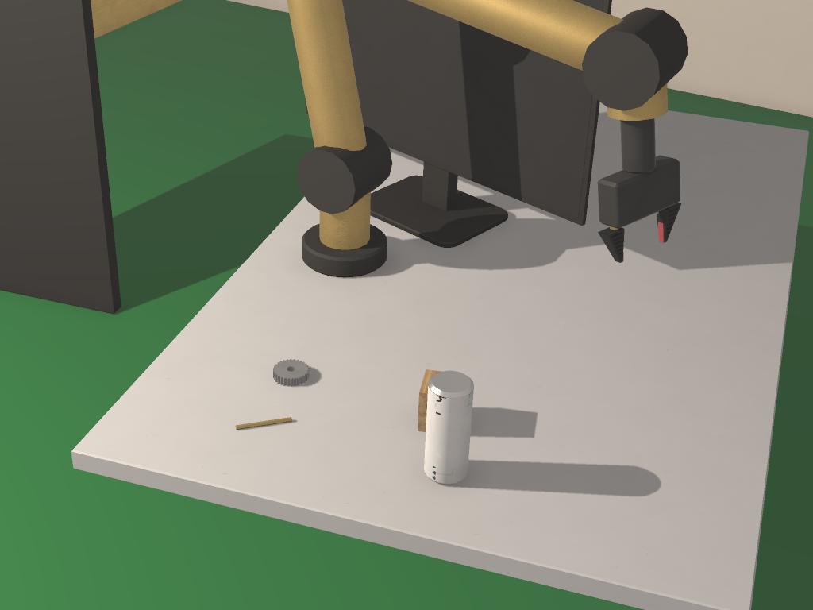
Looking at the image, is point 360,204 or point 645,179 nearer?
point 645,179

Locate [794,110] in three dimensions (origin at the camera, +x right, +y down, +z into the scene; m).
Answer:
(1.309, -0.658, 4.212)

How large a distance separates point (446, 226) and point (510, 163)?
168 mm

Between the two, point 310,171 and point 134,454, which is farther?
point 310,171

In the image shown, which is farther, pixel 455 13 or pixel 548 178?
pixel 548 178

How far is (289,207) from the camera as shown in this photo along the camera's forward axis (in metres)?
3.492

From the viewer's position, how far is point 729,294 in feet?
6.252

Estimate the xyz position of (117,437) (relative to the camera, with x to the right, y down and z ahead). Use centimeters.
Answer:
(-35.9, 16.4, 155.2)

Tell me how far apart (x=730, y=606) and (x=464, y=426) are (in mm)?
352

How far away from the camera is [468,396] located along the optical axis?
143.4 cm

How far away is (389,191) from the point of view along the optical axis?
84.64 inches

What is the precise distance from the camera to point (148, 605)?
7.108ft

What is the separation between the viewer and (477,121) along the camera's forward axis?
6.422 ft

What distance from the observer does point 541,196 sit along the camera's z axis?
75.76 inches

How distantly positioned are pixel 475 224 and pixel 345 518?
747mm

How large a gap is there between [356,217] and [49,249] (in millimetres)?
1299

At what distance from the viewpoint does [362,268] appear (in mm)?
1907
